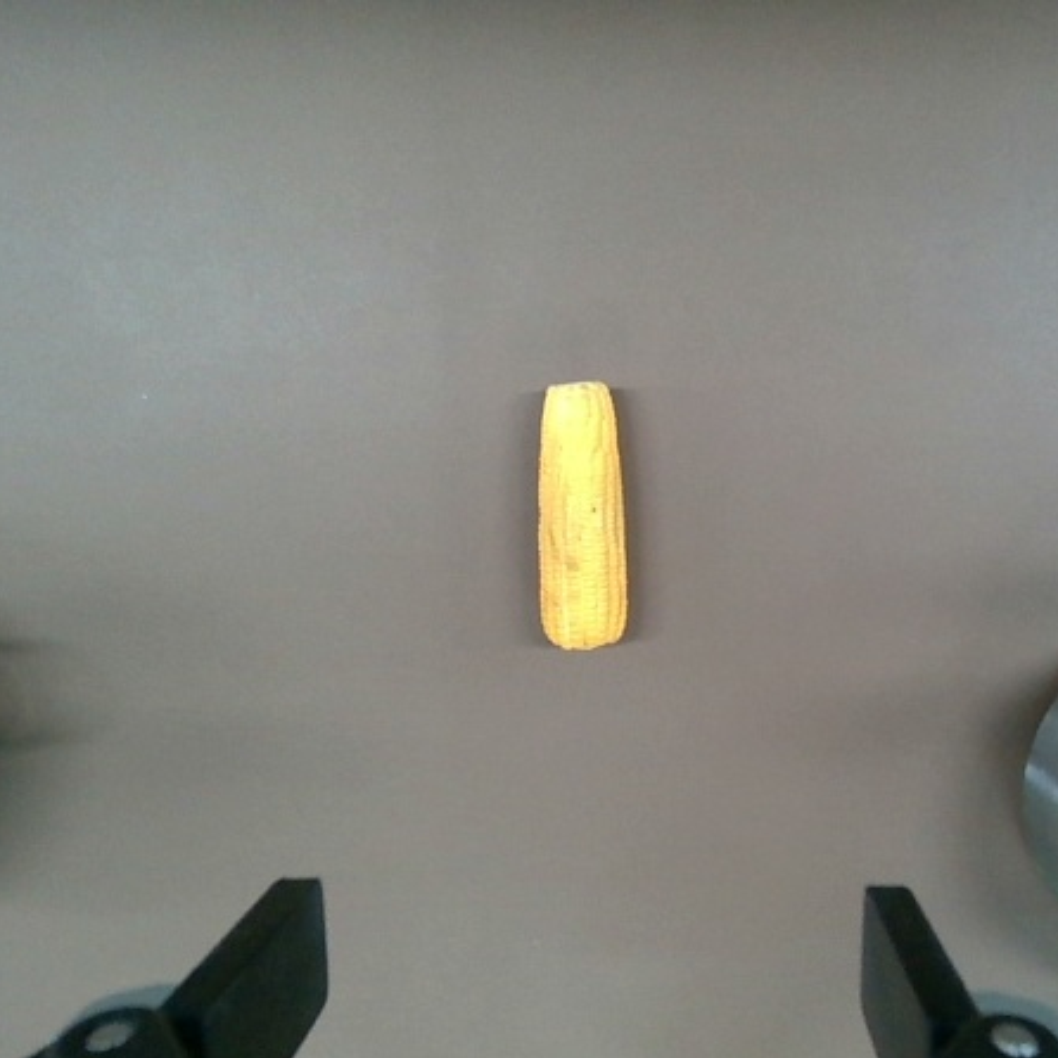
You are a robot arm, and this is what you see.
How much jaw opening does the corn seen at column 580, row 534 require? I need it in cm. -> My estimate is 4.8 cm.
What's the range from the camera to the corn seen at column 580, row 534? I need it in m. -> About 0.521 m from the camera.
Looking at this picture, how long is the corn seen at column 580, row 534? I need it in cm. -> I'd say 15.1 cm.
